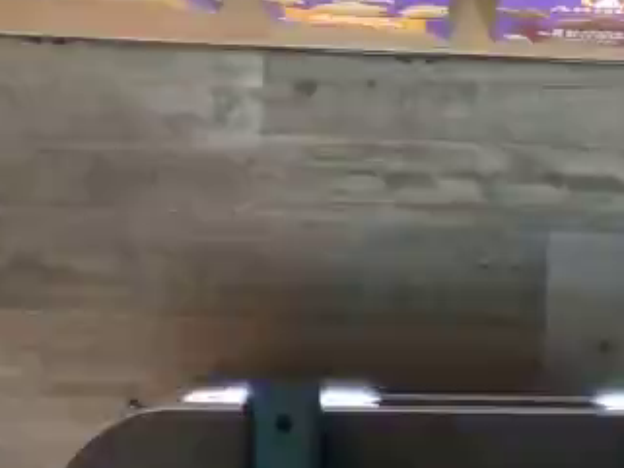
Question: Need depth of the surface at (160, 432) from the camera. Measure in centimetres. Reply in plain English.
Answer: The surface at (160, 432) has a depth from the camera of 67.8 cm.

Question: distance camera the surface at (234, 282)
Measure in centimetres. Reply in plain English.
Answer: Looking through the camera, the surface at (234, 282) is about 100.8 cm away.

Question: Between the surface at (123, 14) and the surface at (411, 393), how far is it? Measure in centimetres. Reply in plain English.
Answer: Between the surface at (411, 393) and the surface at (123, 14), the distance is 38.9 cm.

